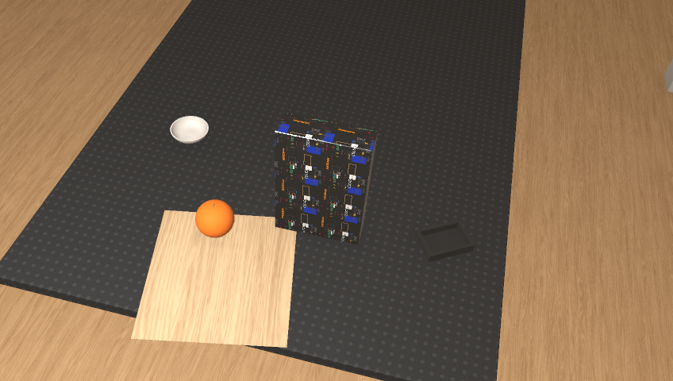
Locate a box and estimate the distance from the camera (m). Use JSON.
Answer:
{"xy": [322, 177], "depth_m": 1.262}

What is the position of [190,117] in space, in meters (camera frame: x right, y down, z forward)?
(-0.349, -0.176, 1.585)

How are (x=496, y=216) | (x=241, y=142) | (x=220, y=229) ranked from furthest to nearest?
(x=241, y=142) > (x=496, y=216) > (x=220, y=229)

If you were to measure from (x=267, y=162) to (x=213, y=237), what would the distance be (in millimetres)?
257

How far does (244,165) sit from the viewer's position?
1.522m

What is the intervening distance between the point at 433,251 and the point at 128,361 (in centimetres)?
103.7

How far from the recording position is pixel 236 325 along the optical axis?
4.067ft

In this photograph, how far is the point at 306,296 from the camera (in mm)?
1294

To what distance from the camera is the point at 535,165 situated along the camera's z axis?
102.25 inches

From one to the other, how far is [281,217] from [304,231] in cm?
5.8

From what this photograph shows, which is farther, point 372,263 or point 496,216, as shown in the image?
point 496,216

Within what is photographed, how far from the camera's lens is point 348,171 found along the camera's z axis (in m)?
1.236

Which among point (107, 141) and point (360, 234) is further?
point (107, 141)

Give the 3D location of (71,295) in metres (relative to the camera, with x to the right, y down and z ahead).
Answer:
(-0.505, 0.201, 1.261)

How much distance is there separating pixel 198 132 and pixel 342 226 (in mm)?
462

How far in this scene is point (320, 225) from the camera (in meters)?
1.366

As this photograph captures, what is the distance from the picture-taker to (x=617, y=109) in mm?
2872

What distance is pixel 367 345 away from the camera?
4.035ft
